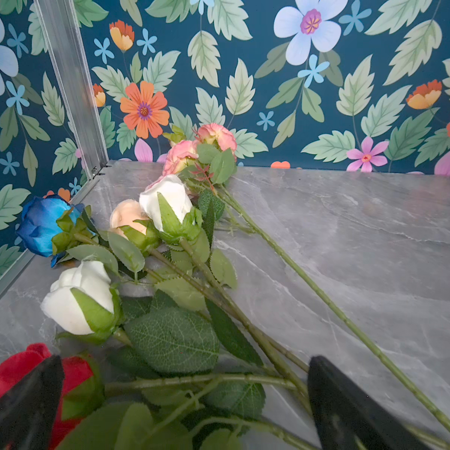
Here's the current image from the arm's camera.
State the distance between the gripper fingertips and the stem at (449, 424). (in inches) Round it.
7 inches
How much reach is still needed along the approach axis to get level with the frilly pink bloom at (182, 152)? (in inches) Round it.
12 inches
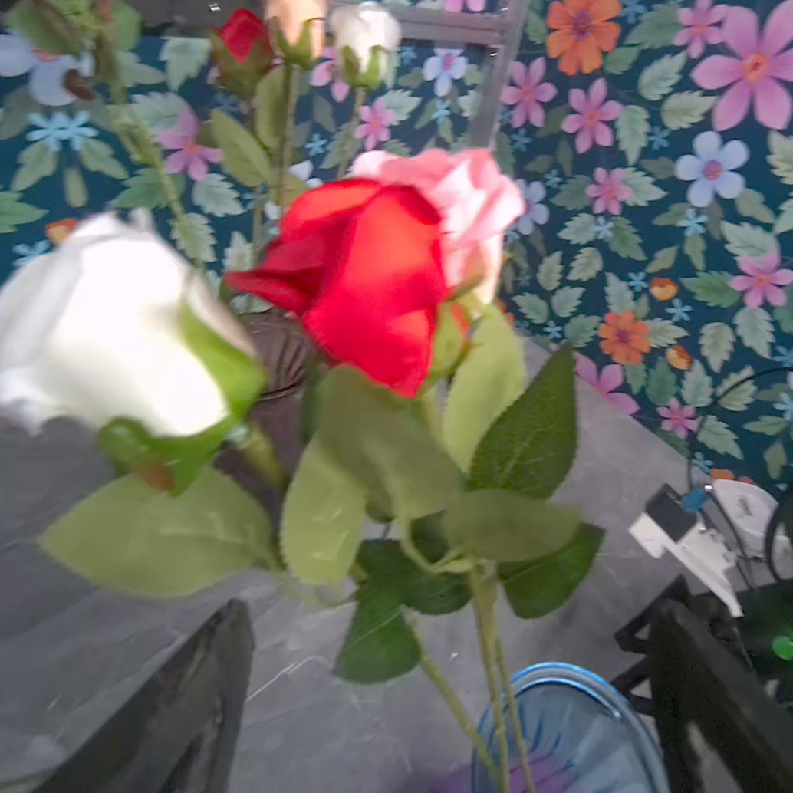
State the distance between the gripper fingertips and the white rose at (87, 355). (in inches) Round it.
4 inches
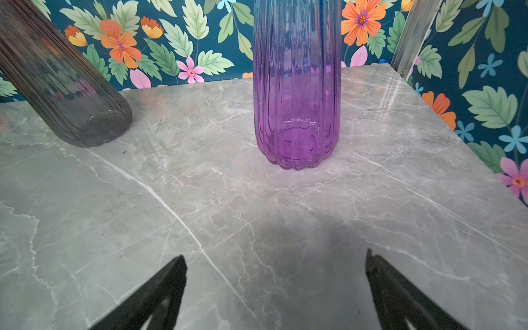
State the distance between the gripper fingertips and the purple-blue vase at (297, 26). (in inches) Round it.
6 inches
